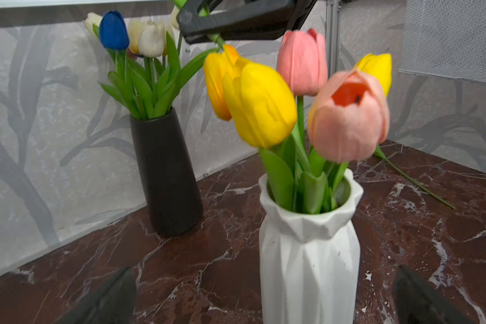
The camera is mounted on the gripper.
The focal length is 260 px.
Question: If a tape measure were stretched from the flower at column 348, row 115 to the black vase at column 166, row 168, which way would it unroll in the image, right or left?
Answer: Left.

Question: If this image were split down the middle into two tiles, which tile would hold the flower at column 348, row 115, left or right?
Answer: Right.

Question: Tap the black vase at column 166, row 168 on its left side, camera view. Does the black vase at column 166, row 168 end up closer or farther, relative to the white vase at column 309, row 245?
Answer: Closer.

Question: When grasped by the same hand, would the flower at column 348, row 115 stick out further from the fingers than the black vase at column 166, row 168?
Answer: No.

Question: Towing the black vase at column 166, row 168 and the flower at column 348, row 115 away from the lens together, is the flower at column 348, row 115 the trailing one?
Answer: Yes.

